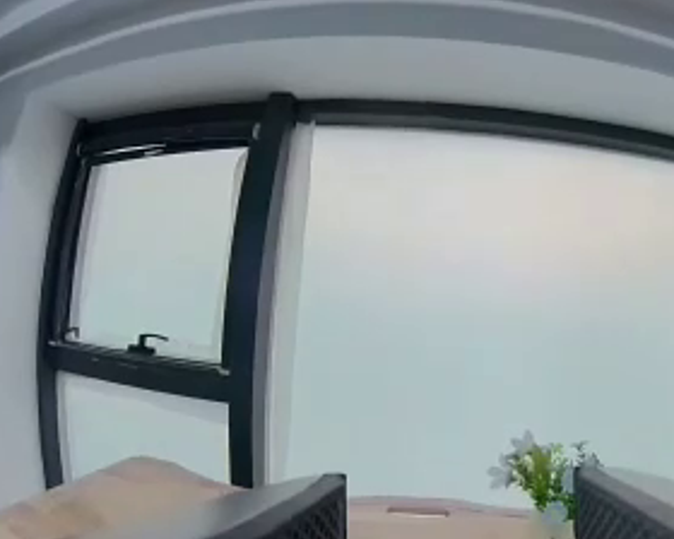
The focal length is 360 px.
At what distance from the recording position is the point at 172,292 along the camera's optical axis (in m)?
1.263

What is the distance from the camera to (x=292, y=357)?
3.673ft

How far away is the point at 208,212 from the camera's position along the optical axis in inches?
48.99

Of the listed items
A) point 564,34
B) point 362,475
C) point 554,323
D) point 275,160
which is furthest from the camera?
point 275,160

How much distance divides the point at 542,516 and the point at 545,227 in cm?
81.5

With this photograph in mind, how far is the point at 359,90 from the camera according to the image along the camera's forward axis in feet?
3.502

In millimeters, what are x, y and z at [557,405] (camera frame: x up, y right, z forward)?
(-397, 613, 861)

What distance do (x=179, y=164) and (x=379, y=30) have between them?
0.824m

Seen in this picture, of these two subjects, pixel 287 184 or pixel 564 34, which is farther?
pixel 287 184

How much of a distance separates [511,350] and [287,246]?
2.431ft

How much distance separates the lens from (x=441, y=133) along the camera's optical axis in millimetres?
1091

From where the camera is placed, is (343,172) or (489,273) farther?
(343,172)

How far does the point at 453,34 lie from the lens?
0.772 m

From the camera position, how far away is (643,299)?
832 millimetres

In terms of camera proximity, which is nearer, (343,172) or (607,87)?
(607,87)

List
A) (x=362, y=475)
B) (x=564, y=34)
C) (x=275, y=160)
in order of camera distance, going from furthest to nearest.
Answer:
(x=275, y=160) > (x=362, y=475) > (x=564, y=34)

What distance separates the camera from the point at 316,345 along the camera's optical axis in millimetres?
1104

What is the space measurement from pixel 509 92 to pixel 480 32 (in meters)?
0.225

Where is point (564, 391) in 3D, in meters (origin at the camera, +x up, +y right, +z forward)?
(-0.354, 0.636, 0.862)

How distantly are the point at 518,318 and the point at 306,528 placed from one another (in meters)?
1.016

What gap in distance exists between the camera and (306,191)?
3.869 feet

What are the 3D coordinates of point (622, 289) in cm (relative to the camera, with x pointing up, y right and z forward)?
(-4.9, 83.9, 85.7)

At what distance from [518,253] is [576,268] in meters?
0.186
